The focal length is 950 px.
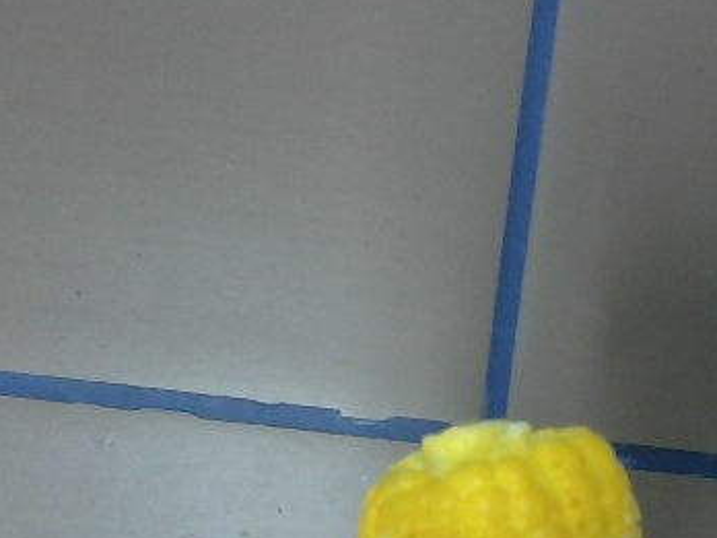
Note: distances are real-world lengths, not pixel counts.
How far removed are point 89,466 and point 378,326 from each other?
0.466 ft

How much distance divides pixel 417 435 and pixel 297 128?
0.141 meters

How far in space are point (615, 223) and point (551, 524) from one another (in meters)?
0.268

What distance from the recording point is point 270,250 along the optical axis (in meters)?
0.416

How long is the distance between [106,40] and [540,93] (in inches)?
7.31

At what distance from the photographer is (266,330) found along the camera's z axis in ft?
1.363

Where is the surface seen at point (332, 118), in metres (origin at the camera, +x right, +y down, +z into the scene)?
(-0.010, -0.063, 0.413)

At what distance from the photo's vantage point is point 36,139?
1.403ft

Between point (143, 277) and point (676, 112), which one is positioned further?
point (143, 277)

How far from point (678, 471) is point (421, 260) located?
14.3cm

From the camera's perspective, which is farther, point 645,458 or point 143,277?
point 143,277

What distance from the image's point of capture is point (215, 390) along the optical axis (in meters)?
0.418

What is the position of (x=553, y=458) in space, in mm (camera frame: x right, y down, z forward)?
(33, 32, 159)

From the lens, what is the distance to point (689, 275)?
15.52 inches

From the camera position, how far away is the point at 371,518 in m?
0.168

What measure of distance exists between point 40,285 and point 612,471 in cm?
32.4

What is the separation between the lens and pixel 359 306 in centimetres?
41.1

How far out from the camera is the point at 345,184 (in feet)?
1.351

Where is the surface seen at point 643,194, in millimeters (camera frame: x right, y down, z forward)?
(120, -31, 397)

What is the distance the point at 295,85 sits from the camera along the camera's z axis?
0.415 meters
